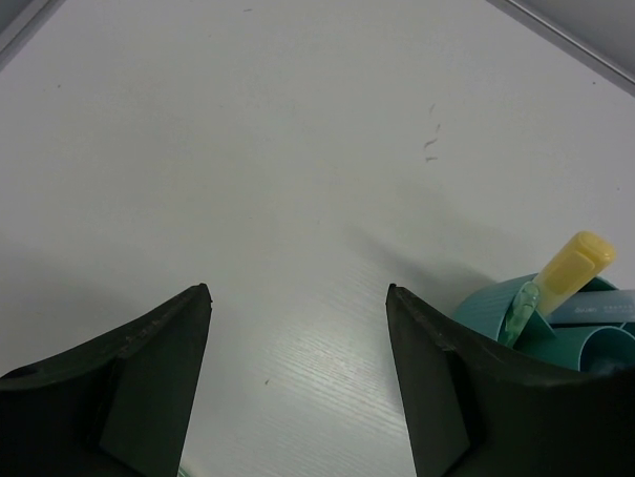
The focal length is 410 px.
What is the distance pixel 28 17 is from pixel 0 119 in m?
0.10

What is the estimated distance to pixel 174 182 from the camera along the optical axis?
0.34 m

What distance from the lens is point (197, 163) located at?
1.138ft

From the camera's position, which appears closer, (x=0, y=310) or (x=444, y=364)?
(x=444, y=364)

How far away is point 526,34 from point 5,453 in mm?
591

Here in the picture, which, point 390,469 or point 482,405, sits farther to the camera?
point 390,469

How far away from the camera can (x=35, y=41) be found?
13.27 inches

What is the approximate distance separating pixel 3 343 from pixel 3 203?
0.333 feet

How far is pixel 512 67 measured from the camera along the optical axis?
471 mm

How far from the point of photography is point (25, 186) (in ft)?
1.01

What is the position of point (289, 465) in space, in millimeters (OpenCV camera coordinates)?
(-21, 172, 306)

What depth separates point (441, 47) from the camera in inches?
17.73

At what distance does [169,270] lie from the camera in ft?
1.05

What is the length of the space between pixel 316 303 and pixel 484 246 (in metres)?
0.18

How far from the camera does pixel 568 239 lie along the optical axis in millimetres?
430

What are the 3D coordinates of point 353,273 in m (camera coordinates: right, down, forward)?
(0.031, 0.031, 0.358)

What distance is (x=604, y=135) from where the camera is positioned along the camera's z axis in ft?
1.58

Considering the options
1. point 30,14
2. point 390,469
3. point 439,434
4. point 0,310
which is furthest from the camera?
point 30,14

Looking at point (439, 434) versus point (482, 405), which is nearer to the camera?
point (482, 405)

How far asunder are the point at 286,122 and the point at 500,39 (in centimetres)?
28.8

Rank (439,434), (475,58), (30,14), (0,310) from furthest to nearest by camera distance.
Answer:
(475,58)
(30,14)
(0,310)
(439,434)

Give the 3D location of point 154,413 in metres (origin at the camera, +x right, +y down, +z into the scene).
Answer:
(-0.040, 0.043, 0.099)

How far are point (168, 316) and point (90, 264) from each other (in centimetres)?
23.4
